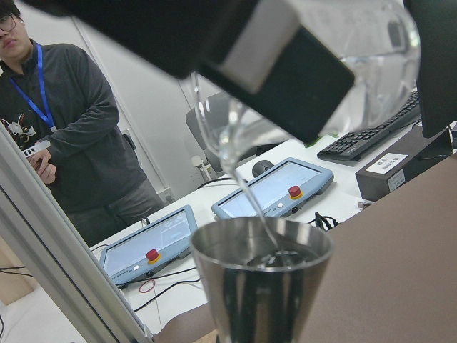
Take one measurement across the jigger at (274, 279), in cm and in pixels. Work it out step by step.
Real size ~ 7.2 cm
Endpoints: (202, 279), (320, 279)
Size in the image = 320 - 202 = 118 px
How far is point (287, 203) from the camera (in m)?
0.808
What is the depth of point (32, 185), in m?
0.365
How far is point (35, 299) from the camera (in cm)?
97.0
